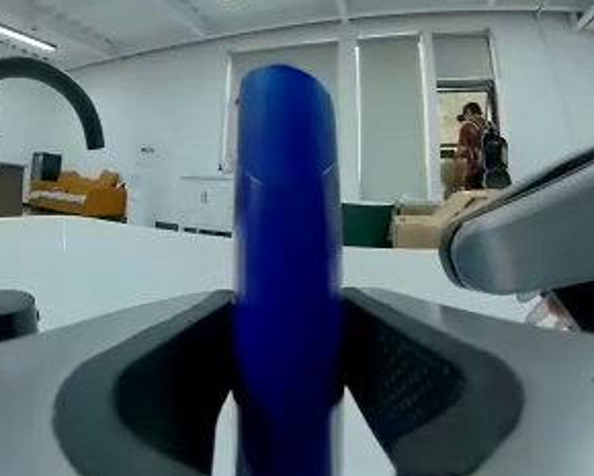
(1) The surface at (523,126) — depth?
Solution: Close to 308.8 cm.
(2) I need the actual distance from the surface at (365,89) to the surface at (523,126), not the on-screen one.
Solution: roughly 200.4 cm
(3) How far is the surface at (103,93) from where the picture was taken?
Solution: Somewhere near 405.1 cm.
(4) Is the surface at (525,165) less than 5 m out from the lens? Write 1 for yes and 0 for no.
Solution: 1
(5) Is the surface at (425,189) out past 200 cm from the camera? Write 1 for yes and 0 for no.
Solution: 1
